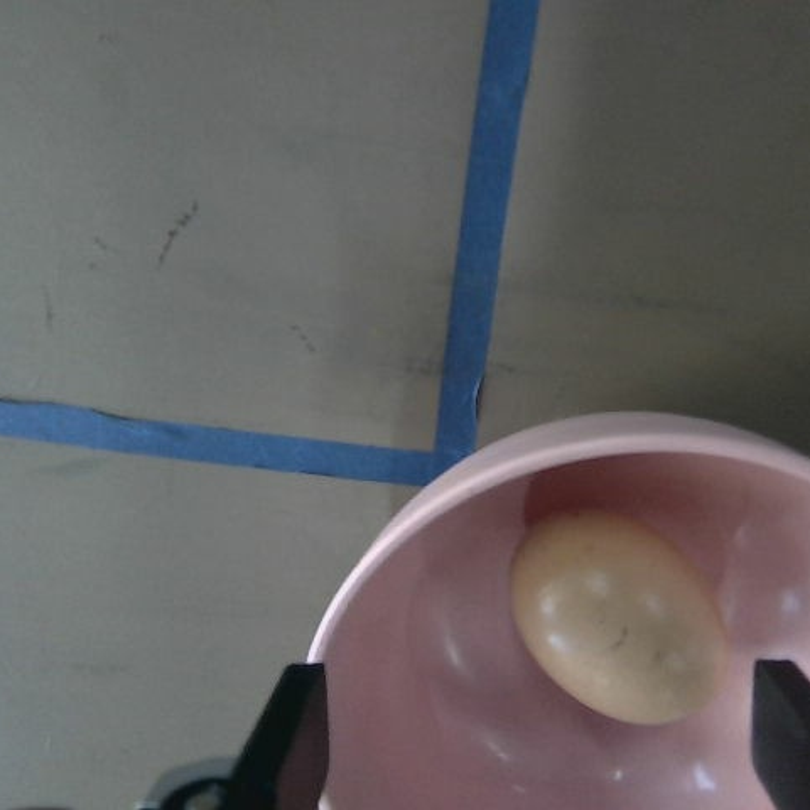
Prompt: How wide does the hand have to open to take the egg at 615,615? Reply in plain English.
Response: Just about 6.2cm.

Prompt: camera to the pink bowl at 449,721 distance pls
Reply in plain English.
Response: Depth: 19.2cm.

